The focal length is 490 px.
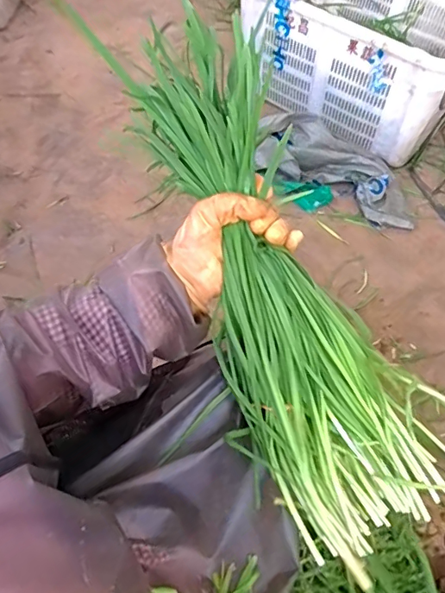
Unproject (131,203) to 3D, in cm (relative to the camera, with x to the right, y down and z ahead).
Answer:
(-24.8, -25.5, 130.2)

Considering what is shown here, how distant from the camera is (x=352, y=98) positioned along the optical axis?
129.0 centimetres

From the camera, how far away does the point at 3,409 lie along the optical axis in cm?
30.0

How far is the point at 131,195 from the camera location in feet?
4.267

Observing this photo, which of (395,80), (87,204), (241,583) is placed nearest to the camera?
(241,583)

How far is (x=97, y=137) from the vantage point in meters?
1.414

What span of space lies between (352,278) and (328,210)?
8.68 inches

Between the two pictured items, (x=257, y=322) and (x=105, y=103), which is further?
(x=105, y=103)

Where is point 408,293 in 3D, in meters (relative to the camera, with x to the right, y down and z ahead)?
(0.447, -0.009, 1.189)

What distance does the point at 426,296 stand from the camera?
1.187 m

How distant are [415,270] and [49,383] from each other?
1.053m

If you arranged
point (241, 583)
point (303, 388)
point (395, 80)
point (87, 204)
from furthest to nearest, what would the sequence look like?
point (87, 204) → point (395, 80) → point (241, 583) → point (303, 388)

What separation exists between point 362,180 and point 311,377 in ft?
3.329

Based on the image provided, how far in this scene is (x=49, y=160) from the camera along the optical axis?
4.537ft

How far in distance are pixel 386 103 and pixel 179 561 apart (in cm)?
116.8

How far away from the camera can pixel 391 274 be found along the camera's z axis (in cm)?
121.9

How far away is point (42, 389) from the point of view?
384 mm

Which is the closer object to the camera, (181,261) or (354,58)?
(181,261)

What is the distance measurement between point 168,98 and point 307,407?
29.0cm

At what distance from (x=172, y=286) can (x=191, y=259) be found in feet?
0.114

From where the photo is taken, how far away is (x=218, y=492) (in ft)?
1.563

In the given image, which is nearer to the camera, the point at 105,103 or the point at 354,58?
the point at 354,58

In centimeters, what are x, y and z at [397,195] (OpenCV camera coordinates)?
(47.6, -27.6, 131.7)
